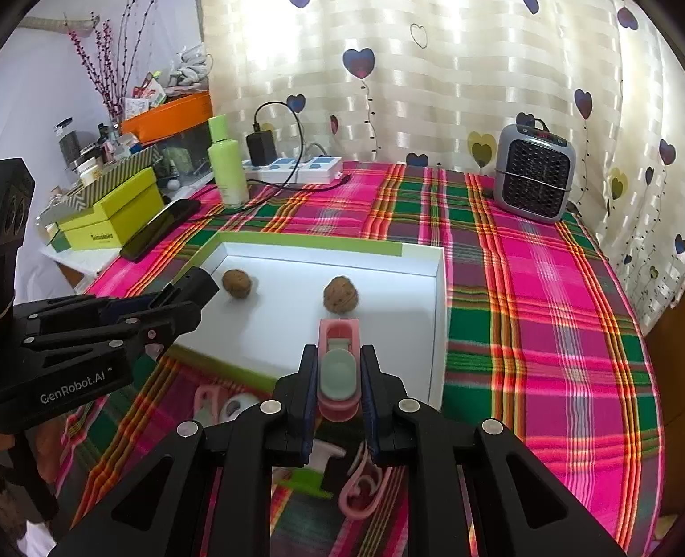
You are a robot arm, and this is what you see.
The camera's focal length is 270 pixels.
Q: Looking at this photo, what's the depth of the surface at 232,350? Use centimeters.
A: 21.1 centimetres.
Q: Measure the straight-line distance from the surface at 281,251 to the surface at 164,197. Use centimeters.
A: 41.5 centimetres.
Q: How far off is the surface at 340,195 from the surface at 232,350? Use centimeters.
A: 27.9 centimetres.
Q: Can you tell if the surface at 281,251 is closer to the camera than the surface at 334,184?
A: Yes.
